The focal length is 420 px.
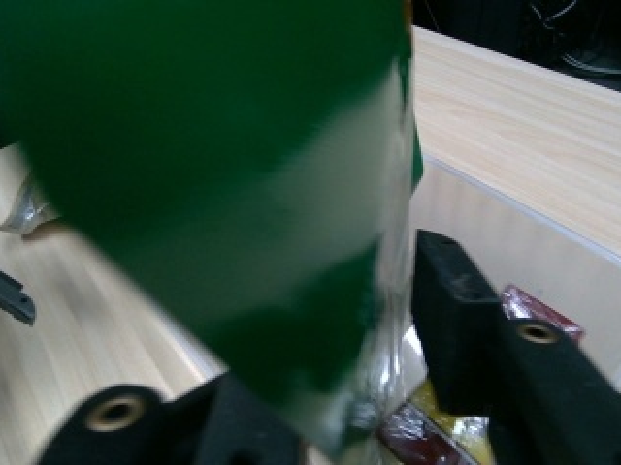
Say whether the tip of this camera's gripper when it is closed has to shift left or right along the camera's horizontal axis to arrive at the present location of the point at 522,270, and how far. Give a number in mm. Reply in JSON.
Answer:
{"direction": "right", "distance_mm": 85}

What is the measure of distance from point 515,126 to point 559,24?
1.217 meters

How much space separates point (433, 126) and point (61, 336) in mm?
328

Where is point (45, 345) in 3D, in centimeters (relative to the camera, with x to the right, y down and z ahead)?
(-17.6, 7.6, 28.9)

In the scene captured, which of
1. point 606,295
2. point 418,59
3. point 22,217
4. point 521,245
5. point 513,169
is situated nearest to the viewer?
point 606,295

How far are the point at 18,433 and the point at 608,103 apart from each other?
1.614ft

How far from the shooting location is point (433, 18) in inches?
50.64

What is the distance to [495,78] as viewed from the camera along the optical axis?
394 mm

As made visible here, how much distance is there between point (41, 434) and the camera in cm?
25.1

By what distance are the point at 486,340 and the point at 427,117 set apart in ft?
1.095

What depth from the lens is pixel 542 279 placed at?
187 mm

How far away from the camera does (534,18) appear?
1196 mm

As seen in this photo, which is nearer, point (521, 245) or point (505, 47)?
point (521, 245)

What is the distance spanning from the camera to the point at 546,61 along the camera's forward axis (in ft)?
4.284

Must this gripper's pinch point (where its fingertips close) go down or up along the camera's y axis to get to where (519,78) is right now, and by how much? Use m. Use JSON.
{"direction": "up", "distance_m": 0.155}

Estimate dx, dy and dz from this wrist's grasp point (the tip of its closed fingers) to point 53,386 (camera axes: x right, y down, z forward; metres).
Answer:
(-0.175, 0.087, 0.158)

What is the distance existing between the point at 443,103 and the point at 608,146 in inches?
5.49

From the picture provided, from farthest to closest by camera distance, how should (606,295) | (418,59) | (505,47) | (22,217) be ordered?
1. (505,47)
2. (418,59)
3. (22,217)
4. (606,295)

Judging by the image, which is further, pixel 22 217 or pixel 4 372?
pixel 22 217

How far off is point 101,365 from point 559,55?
5.112ft

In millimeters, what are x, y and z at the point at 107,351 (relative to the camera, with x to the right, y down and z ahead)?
(-130, 77, 278)

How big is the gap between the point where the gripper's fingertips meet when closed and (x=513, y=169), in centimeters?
25.4

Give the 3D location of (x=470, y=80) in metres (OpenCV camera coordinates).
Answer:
(0.156, -0.148, 0.399)

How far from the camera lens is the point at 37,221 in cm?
36.4

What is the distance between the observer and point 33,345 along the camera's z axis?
29.1 centimetres

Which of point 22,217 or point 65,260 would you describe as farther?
point 22,217

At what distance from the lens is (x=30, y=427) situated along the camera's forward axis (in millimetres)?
256
